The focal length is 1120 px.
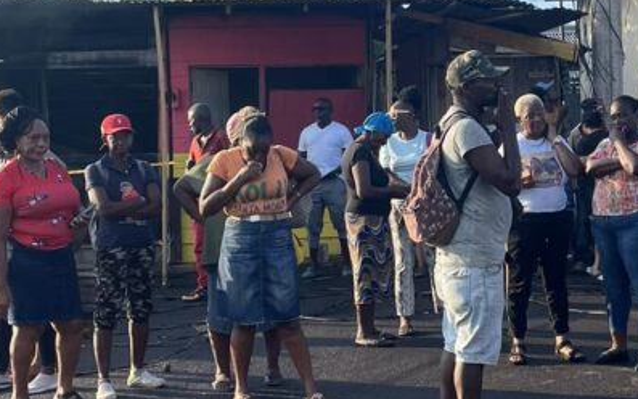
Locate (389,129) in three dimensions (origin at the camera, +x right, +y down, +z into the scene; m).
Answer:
(0.53, -0.52, 8.32)

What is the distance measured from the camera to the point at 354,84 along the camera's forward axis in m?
13.7

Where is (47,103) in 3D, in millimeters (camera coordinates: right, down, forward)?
(-3333, -1183, 14051)

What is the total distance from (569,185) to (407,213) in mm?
3345

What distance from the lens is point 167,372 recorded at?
26.1ft

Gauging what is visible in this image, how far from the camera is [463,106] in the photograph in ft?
17.7

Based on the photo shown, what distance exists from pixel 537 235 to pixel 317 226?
15.9 feet

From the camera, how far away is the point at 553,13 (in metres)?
14.9

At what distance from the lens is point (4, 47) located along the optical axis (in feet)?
44.3

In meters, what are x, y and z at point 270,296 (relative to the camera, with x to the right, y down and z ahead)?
(-0.28, 0.56, 6.55)

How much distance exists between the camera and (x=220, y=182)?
6600 millimetres

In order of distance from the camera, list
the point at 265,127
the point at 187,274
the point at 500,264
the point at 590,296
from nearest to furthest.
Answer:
the point at 500,264 < the point at 265,127 < the point at 590,296 < the point at 187,274

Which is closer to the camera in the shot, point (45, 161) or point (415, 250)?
point (45, 161)

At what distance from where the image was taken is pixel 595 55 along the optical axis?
1206 cm

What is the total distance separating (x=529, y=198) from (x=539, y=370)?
1133 mm

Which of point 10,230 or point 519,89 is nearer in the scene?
point 10,230

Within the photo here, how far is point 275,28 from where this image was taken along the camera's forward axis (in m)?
13.3

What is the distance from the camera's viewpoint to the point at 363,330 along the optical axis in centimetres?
845

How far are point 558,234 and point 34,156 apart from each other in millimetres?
3368

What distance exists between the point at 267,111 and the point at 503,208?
840cm

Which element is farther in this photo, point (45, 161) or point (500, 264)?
point (45, 161)

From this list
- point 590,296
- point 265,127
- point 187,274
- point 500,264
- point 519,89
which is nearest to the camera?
point 500,264

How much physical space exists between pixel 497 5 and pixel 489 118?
27.5ft
